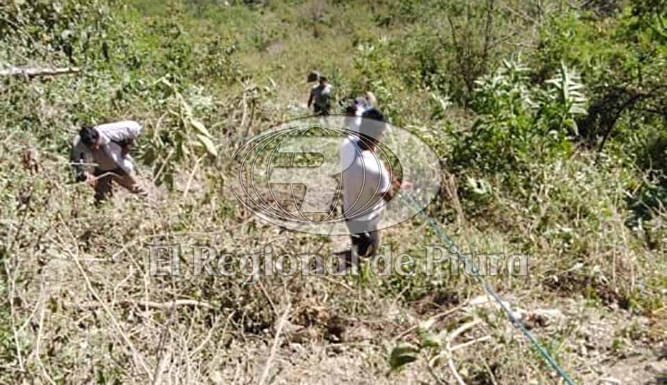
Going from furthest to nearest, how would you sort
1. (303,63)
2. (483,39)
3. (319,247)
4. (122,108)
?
(303,63) > (483,39) > (122,108) > (319,247)

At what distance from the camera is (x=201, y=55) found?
9.48 metres

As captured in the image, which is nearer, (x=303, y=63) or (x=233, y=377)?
(x=233, y=377)

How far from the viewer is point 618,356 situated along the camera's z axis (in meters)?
3.41

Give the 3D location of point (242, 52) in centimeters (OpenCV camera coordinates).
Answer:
(-248, -380, 1717)

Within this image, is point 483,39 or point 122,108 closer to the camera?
point 122,108

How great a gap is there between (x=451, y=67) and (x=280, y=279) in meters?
7.87

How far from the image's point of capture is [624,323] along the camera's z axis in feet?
12.1

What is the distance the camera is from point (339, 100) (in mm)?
10109

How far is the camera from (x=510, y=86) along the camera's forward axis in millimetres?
5574

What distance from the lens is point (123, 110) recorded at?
651cm

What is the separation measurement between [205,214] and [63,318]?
4.22 feet

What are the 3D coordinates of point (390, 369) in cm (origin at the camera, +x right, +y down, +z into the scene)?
(27, 83, 296)

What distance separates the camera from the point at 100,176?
13.1 ft

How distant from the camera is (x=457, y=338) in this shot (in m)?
3.39

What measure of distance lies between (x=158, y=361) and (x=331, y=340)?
127 cm

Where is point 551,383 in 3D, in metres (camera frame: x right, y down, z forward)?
(1.03, 0.90, 2.98)

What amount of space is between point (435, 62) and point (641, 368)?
8475 millimetres

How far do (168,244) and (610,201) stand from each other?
3147 mm

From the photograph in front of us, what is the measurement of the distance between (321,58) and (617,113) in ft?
33.1

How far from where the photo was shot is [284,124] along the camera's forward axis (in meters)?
6.80

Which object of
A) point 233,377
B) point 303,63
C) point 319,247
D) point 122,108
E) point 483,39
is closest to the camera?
point 233,377

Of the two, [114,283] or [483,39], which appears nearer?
[114,283]
